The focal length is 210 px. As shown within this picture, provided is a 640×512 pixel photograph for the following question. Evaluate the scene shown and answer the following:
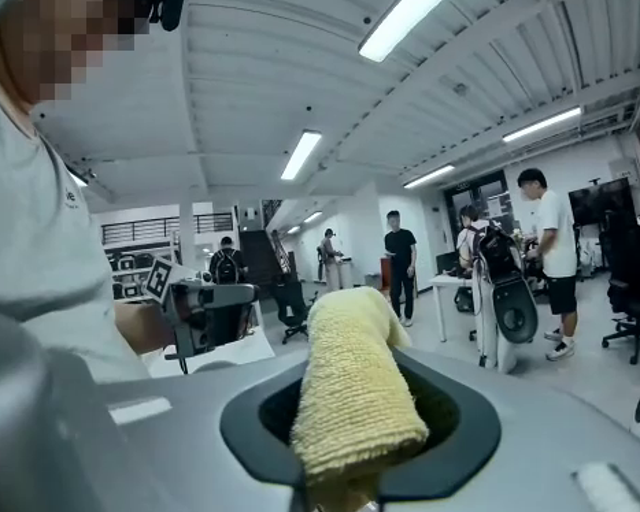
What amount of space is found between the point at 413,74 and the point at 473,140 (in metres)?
2.05

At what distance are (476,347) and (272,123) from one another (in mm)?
3386

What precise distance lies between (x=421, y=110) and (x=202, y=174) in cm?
318.9

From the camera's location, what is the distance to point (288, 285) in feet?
9.53

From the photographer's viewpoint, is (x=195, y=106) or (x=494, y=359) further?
(x=195, y=106)

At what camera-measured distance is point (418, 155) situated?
3.29 m

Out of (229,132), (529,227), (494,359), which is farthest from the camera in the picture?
(529,227)

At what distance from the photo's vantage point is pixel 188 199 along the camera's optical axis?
3675 millimetres

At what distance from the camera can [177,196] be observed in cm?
358.2

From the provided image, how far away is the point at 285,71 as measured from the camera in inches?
58.37

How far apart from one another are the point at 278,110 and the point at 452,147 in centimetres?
302.0

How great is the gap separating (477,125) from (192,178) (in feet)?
15.53

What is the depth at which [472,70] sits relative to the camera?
1.26 meters

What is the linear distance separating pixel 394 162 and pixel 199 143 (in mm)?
3232

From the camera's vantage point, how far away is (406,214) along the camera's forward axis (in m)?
4.20

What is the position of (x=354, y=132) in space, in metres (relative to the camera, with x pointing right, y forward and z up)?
(0.401, 2.475, 1.654)

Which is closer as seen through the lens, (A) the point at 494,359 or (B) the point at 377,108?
(A) the point at 494,359

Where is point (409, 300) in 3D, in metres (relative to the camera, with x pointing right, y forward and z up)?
(1.332, 2.930, -0.700)

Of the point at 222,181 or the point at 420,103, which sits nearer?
the point at 420,103

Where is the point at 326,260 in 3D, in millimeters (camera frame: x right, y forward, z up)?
(147, 4646, -107)

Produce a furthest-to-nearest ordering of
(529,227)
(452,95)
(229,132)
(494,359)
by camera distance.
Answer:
1. (529,227)
2. (229,132)
3. (452,95)
4. (494,359)

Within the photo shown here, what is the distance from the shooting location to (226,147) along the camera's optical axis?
8.465 ft

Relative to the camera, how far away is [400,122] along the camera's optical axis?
231.3 cm
